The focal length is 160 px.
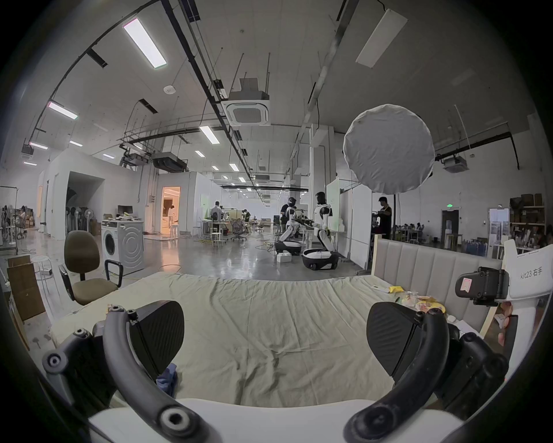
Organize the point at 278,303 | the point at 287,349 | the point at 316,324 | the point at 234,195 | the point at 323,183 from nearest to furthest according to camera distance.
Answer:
the point at 287,349 → the point at 316,324 → the point at 278,303 → the point at 323,183 → the point at 234,195

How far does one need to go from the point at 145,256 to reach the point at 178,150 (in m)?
5.452

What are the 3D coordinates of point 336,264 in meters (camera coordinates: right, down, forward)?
(1.206, 0.848, 3.103)

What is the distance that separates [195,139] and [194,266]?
20.673 feet

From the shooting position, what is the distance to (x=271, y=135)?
7.178 meters

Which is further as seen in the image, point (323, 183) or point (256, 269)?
point (323, 183)

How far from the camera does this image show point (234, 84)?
4.009 m

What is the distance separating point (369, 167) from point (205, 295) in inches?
65.02

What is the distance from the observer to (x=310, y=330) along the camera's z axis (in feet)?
2.055

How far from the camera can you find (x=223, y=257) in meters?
4.007

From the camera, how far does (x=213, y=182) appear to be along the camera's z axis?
7538 mm

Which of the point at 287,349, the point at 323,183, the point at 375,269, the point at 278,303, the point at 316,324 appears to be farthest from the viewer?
the point at 323,183

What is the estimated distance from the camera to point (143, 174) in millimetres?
5795

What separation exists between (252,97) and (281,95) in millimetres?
2675

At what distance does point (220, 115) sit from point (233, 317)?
4.603 meters

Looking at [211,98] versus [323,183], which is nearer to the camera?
[211,98]

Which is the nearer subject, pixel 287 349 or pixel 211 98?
pixel 287 349

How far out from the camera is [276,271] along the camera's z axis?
3.084 m

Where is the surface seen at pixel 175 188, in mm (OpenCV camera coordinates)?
(-4772, -1576, 6675)

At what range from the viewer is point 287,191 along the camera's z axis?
778.7 centimetres

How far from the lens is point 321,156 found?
20.607 feet

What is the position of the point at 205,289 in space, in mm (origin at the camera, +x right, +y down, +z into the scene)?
(-479, 454, 984)

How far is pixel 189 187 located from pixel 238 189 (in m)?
2.317
